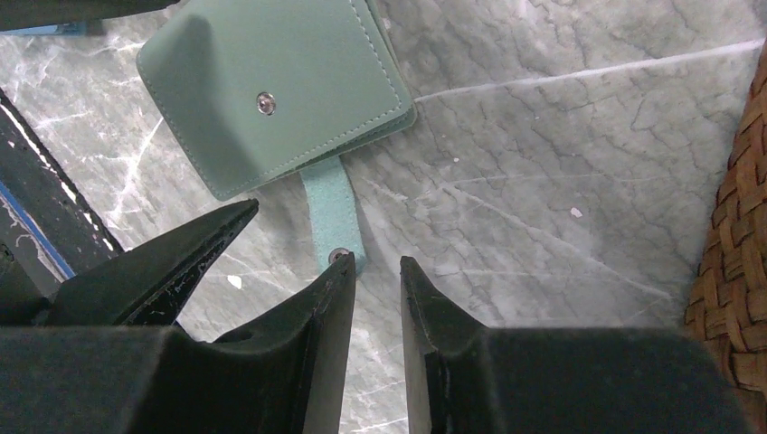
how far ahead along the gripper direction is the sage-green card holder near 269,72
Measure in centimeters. Still 5.2 centimeters.
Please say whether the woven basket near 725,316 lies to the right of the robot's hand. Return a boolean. true
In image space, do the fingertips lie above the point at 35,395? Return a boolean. True.
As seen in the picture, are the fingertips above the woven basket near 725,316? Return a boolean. True.
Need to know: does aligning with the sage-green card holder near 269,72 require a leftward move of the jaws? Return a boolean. true
